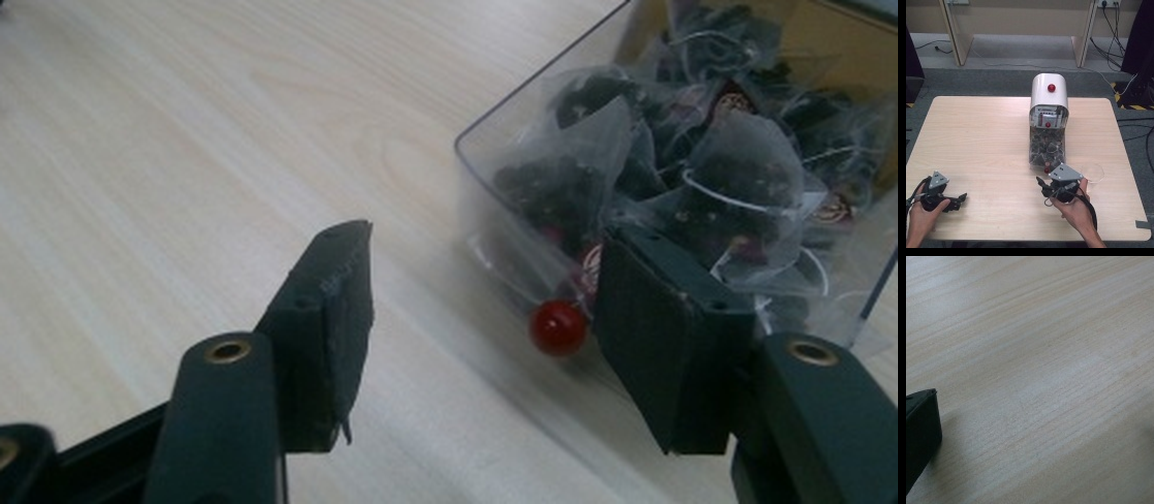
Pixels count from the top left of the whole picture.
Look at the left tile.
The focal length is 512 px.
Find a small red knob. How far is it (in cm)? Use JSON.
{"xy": [557, 327], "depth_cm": 15.4}
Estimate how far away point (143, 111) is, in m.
0.247
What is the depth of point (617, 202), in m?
0.189
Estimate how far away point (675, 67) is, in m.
0.207
